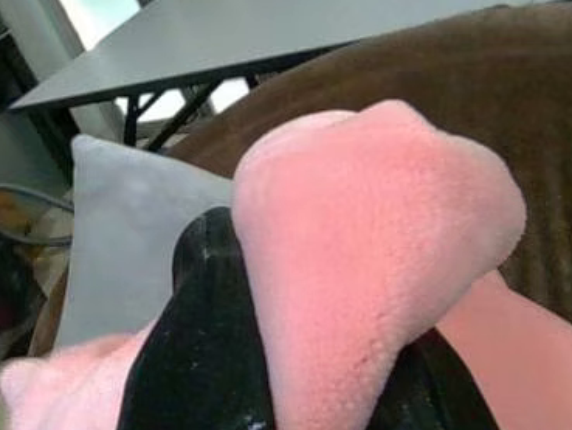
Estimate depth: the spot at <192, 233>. 81 millimeters.
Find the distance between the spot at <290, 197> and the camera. 67 millimeters.
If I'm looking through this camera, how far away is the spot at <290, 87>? 624 millimeters.
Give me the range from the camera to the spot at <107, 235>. 467 millimeters.
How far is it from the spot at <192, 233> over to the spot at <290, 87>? 558 millimeters.
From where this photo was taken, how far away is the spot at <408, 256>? 62 millimeters.
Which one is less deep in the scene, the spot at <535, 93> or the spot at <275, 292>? The spot at <275, 292>.
